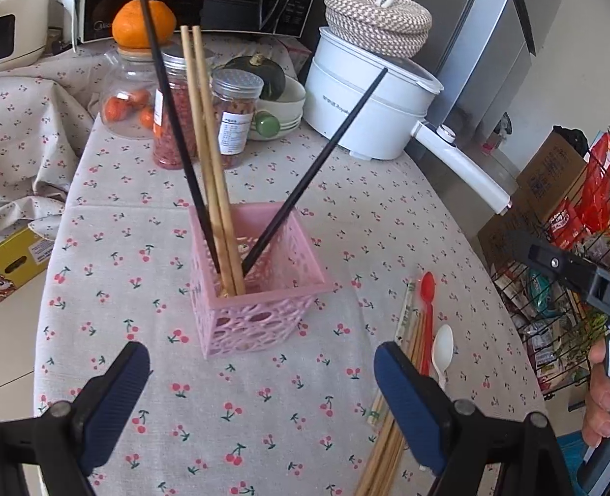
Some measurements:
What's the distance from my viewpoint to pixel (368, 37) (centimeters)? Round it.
34
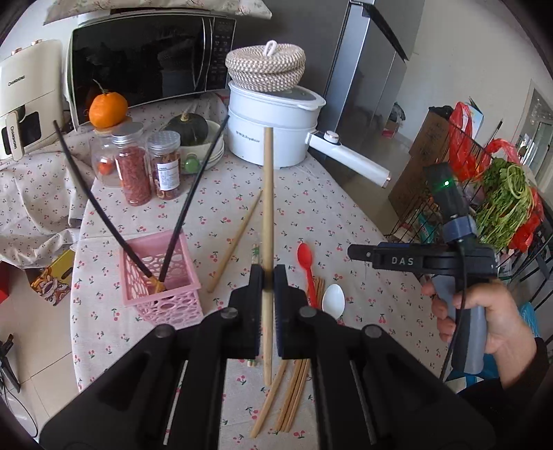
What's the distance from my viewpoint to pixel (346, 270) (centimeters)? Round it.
34
